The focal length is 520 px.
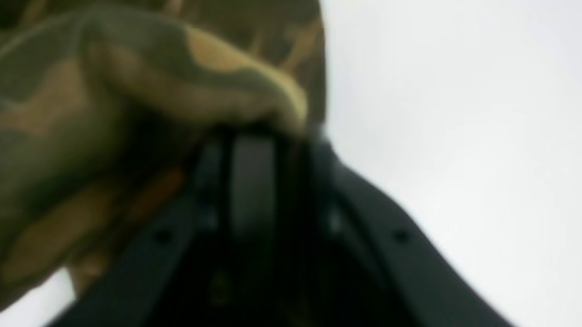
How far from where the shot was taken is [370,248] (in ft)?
0.269

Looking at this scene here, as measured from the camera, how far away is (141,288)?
0.235 ft

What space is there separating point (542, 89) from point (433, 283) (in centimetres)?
30.0

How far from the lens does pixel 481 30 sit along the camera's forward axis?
12.74 inches

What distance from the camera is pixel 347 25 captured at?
0.294 metres

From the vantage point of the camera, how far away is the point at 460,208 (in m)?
0.295

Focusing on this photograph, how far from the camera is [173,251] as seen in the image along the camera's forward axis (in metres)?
0.081

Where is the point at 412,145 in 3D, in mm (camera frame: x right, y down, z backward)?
(68, -10, -292)

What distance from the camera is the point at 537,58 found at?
33.4cm

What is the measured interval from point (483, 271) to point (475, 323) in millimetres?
248

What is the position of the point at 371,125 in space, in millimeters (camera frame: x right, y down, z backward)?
(44, -20, -286)

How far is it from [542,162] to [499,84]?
0.181 feet

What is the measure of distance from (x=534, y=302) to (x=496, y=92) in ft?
0.416

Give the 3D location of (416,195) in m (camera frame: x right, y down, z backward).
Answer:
(0.070, 0.018, -0.287)

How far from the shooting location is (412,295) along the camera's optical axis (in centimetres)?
6.9

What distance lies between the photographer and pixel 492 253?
297 millimetres

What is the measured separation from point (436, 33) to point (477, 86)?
4.0 cm
